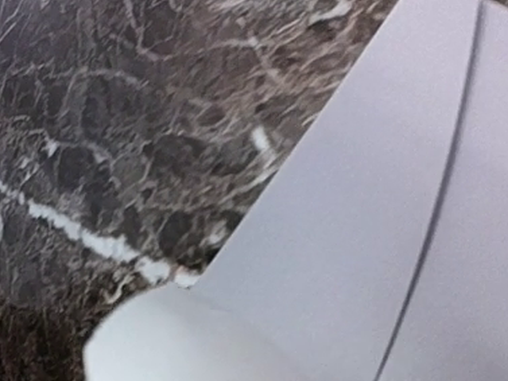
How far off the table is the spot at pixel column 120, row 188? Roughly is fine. approximately 0 mm
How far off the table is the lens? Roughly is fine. approximately 95 mm
